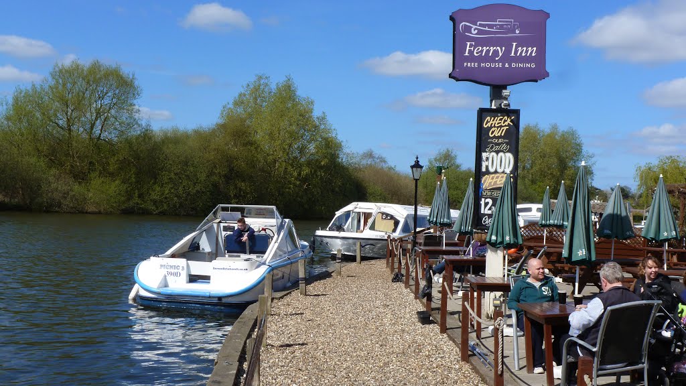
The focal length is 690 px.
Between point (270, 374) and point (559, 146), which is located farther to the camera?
point (559, 146)

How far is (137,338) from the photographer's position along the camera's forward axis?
13.1 m

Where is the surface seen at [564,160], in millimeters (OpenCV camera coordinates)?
(24585, -3608, 76562)

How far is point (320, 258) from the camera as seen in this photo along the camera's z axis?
1225 inches

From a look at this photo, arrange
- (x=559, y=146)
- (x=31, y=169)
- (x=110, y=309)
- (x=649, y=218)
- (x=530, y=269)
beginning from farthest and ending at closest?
(x=559, y=146), (x=31, y=169), (x=110, y=309), (x=649, y=218), (x=530, y=269)

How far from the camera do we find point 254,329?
11.9m

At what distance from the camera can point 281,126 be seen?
6253 cm

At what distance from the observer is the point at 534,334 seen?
7484 millimetres

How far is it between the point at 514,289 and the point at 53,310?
11581 millimetres

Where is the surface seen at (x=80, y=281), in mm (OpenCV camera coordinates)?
(-7691, 2583, 20219)

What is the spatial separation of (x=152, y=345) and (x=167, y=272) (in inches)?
126

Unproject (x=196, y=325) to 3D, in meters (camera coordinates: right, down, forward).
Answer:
(-3.06, 2.77, 14.44)

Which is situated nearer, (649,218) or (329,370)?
(329,370)

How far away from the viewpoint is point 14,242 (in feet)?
96.9

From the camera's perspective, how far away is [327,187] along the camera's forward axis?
66.4 m

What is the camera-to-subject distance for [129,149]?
57.3m

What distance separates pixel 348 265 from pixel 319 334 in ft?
47.8

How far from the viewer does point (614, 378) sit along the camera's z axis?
23.4 ft

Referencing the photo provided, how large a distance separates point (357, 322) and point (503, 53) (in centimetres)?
687

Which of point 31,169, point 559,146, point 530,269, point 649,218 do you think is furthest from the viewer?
point 559,146

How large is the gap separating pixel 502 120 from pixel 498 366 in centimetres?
818

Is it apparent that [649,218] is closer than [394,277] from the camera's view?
Yes

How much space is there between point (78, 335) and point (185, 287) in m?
2.66
